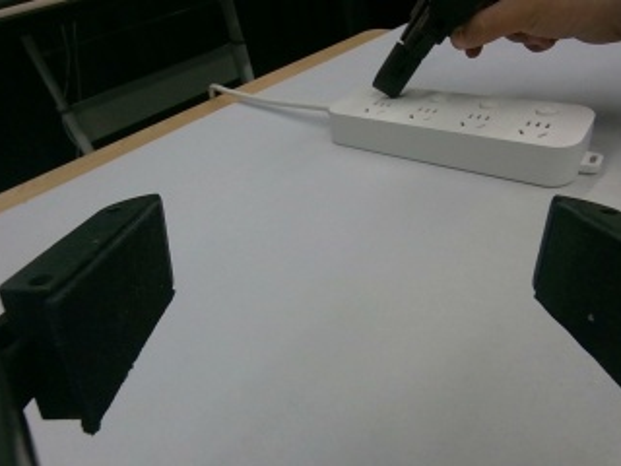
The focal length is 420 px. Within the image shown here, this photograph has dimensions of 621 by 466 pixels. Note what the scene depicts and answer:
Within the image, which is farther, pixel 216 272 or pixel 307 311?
pixel 216 272

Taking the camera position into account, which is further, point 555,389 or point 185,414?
point 185,414

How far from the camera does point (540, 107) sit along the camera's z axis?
30.9 centimetres

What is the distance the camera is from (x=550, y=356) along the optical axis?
0.189 m

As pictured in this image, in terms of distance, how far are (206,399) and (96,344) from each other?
0.149 meters

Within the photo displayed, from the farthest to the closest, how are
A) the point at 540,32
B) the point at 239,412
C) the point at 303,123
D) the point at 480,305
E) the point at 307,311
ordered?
1. the point at 303,123
2. the point at 540,32
3. the point at 307,311
4. the point at 480,305
5. the point at 239,412

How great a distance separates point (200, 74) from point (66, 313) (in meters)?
1.920

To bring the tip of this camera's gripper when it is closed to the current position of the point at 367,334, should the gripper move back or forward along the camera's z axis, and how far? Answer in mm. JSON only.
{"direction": "forward", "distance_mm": 107}

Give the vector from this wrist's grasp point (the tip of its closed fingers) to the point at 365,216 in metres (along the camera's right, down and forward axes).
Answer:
(0.026, -0.014, 0.186)

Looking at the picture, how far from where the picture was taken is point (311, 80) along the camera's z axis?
540 millimetres

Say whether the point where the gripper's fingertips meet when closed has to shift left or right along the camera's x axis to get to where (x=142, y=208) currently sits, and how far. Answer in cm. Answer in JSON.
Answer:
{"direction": "left", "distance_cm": 4.8}

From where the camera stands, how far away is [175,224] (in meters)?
0.334

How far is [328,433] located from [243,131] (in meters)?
0.345

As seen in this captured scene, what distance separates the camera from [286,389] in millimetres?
203

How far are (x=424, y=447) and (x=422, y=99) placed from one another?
0.279 m

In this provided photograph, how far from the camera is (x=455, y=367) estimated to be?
0.637 feet

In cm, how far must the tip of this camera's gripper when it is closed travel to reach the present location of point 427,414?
10.9

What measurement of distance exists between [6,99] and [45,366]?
2.024 meters

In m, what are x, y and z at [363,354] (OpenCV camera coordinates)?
(0.027, 0.061, 0.210)

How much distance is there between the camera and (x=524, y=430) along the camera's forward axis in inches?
6.57

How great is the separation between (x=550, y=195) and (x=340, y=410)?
203mm

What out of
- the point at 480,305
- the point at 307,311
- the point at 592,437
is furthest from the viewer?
the point at 307,311

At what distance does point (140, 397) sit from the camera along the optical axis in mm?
215

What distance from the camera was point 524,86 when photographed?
0.415m

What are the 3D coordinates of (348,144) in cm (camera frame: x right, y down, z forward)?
(3.4, -7.9, 37.7)

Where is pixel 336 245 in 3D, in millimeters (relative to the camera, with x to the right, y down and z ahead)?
(17, 8, 278)

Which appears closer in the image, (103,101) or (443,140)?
(443,140)
